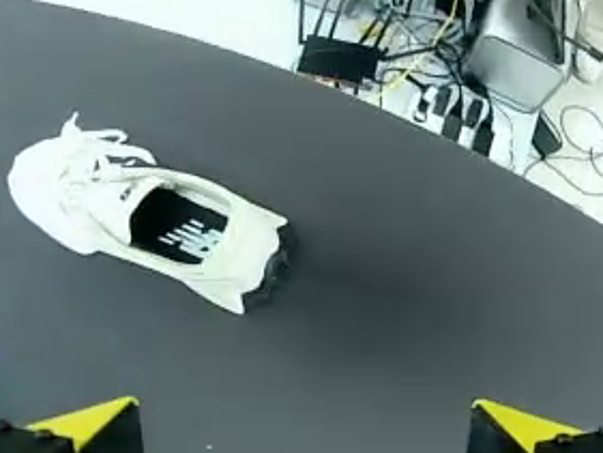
**please estimate depth for the surface at (234, 451)
Report lengths in millimeters.**
Close to 364mm.

**Which is farther from the spot the photo was taken from, the surface at (69, 288) or the surface at (464, 18)?**
That would be the surface at (464, 18).

**What depth would a depth sensor at the camera report for the surface at (576, 275) (millimeters)?**
Somewhere near 376mm.

**How far away does the surface at (586, 357) sit from the point where this was shot (millimeters)?**
The camera is 358mm from the surface at (586, 357).

**Please compute the straight-line distance between the surface at (69, 288) and the surface at (234, 451). Report lengths in millimeters.**
Looks like 225mm.

**Depth to the surface at (440, 419), please. Report lengths in millimeters.**
Close to 358mm.

